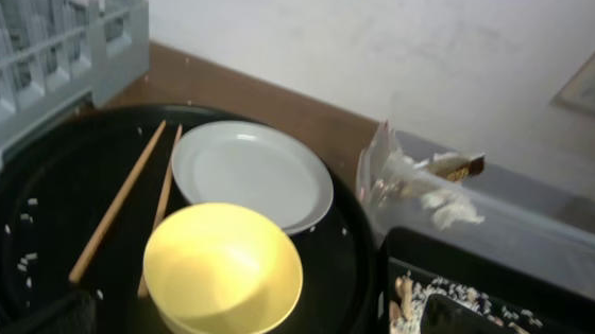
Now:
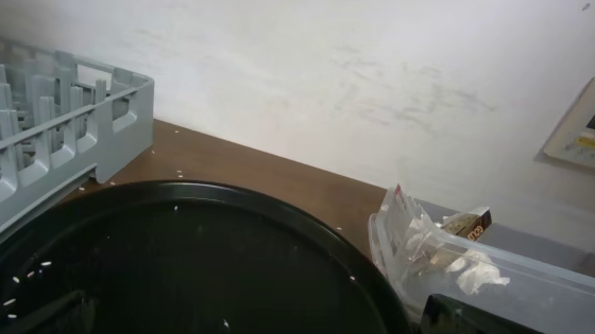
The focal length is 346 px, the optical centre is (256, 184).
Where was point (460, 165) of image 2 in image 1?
[465, 105]
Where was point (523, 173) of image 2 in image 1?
[529, 115]
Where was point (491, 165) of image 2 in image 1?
[497, 106]
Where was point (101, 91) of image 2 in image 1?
[94, 11]
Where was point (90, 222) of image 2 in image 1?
[89, 144]
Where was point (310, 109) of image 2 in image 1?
[316, 37]
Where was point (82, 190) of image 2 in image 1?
[78, 113]
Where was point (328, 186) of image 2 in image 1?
[328, 119]
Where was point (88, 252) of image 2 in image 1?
[88, 173]
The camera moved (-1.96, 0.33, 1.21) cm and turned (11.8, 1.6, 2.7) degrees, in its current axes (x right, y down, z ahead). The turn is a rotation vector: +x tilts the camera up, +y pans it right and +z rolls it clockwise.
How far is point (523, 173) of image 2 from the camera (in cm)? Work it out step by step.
In image 1: (529, 115)
Lens distortion: small
Without the rotation = (529, 115) rotated by (-11.8, -1.6, -2.7) degrees = (506, 176)
Parallax in x = 506 − 523 = -17 px
Pixels from centre = 506 − 256 = 250 px
Depth = (focal length × move right − pixels from centre × move ahead) ÷ parallax = (346 × (-1.96) − 250 × 1.21) ÷ (-17) = (-678.16 − 302.5) ÷ (-17) = -980.66 ÷ (-17) = 57.7 cm
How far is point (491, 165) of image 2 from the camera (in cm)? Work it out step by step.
In image 1: (497, 106)
Lens distortion: small
Without the rotation = (497, 106) rotated by (-11.8, -1.6, -2.7) degrees = (475, 169)
Parallax in x = 475 − 491 = -16 px
Pixels from centre = 475 − 256 = 219 px
Depth = (focal length × move right − pixels from centre × move ahead) ÷ parallax = (346 × (-1.96) − 219 × 1.21) ÷ (-16) = (-678.16 − 264.99) ÷ (-16) = -943.15 ÷ (-16) = 58.9 cm
